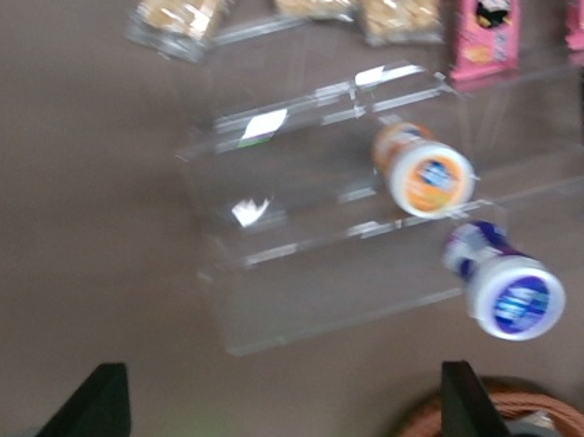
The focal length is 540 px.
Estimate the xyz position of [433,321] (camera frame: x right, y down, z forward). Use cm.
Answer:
(16.6, 11.9, 62.4)

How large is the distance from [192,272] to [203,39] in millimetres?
251

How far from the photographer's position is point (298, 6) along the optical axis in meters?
0.442

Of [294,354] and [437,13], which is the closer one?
[437,13]

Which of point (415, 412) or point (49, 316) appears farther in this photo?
point (415, 412)

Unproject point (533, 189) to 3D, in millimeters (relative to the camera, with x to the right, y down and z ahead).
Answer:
(262, -32, 565)

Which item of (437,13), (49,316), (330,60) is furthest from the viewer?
(49,316)

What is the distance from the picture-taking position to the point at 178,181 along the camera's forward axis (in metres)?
0.544

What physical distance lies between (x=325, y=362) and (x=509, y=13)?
426mm

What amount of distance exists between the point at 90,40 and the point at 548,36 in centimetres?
43.6

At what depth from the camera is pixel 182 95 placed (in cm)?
51.1

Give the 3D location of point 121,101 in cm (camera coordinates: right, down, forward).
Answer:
(-16.2, -11.2, 51.2)

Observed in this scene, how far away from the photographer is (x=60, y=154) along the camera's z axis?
529 millimetres

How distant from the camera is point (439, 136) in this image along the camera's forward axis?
53.6 centimetres

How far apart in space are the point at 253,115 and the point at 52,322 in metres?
0.316

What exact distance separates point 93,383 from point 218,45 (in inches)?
16.36

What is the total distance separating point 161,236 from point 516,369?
0.456 meters

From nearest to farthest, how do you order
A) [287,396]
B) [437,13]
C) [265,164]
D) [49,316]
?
[437,13] < [265,164] < [49,316] < [287,396]

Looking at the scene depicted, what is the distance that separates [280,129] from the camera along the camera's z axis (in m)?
0.528

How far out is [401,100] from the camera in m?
0.521

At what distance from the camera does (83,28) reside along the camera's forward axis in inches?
19.10

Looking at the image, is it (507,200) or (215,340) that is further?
(215,340)

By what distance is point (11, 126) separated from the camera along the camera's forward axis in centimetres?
51.7
